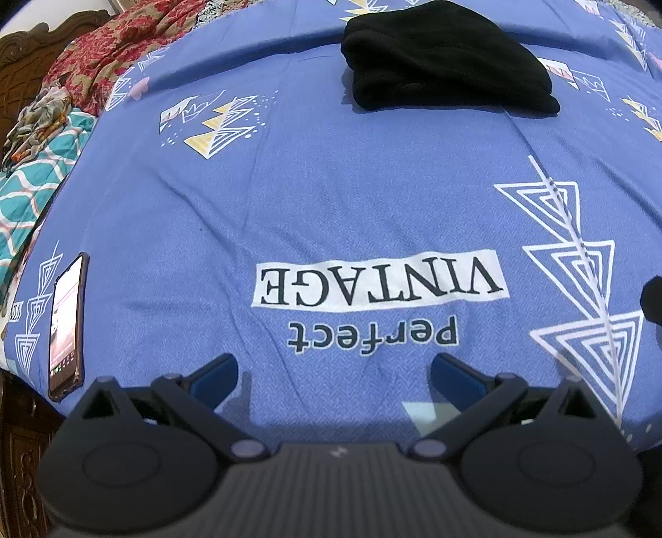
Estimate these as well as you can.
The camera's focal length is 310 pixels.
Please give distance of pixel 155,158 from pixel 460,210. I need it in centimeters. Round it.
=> 36 cm.
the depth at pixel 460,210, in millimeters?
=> 209 mm.
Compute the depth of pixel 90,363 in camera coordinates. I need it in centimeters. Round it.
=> 20 cm.
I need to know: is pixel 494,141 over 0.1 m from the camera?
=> Yes.
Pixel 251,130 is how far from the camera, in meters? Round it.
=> 0.30 m.
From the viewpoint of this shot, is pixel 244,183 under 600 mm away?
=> Yes.
